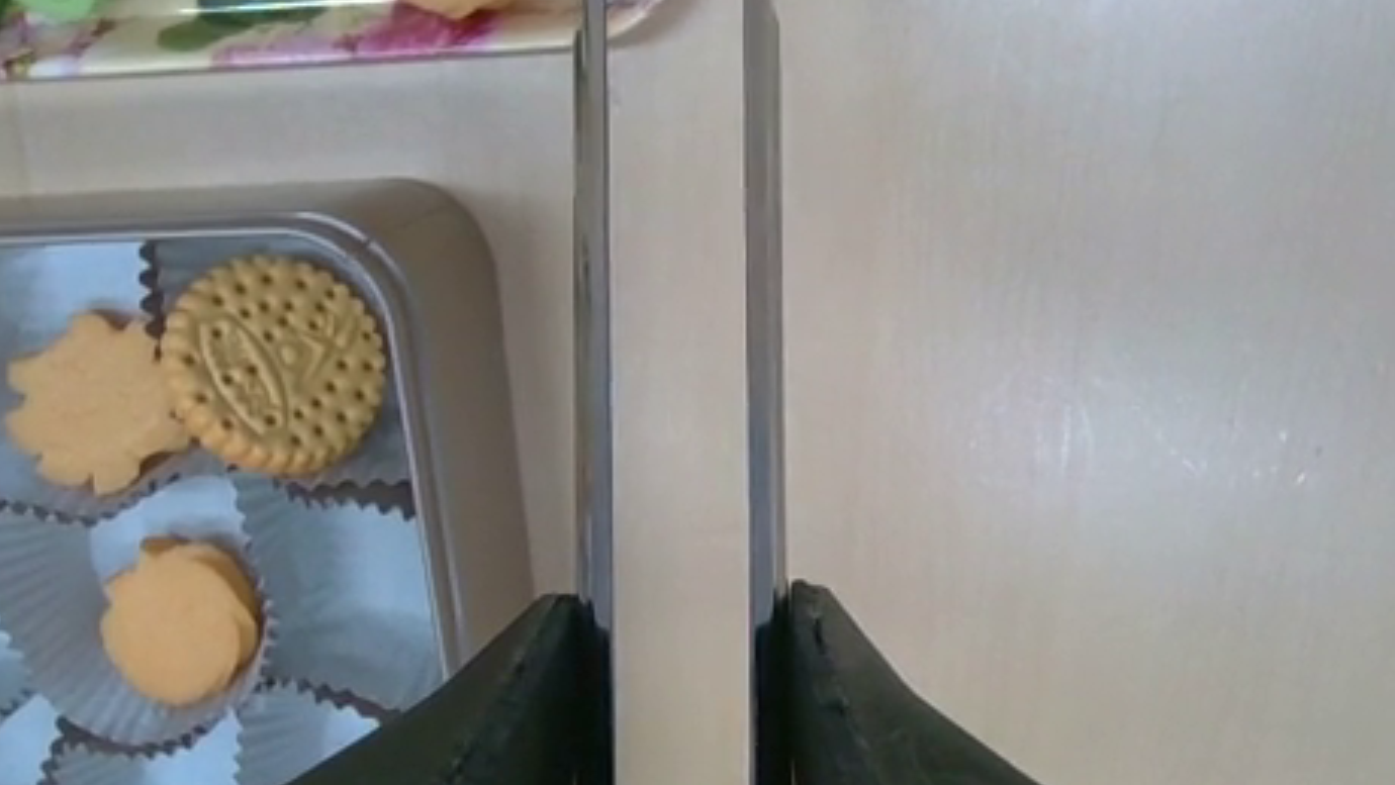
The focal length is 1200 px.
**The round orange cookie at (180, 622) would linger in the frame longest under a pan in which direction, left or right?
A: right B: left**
B: left

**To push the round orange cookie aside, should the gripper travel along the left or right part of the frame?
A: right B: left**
B: left

